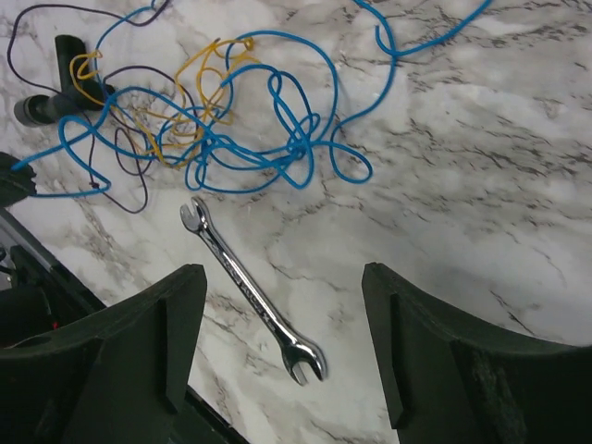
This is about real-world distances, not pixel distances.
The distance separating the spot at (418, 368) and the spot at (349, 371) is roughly 133 mm.
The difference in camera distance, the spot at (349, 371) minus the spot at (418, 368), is 123 mm.
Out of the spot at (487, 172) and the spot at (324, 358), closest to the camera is the spot at (487, 172).
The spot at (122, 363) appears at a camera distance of 81 mm.
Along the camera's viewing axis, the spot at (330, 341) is 214 mm out.
